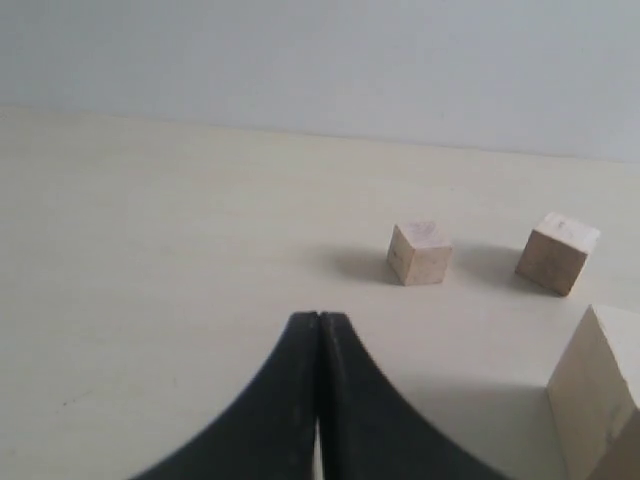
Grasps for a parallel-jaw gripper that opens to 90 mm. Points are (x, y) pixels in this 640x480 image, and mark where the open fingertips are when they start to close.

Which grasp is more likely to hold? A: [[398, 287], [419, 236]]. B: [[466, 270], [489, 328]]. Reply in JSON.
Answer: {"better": "A", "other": "misses"}

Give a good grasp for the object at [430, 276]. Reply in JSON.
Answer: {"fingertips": [[377, 268], [452, 256]]}

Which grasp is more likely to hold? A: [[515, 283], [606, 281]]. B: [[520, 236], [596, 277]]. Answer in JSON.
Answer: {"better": "B", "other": "slips"}

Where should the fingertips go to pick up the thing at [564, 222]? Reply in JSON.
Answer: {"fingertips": [[519, 240], [594, 274]]}

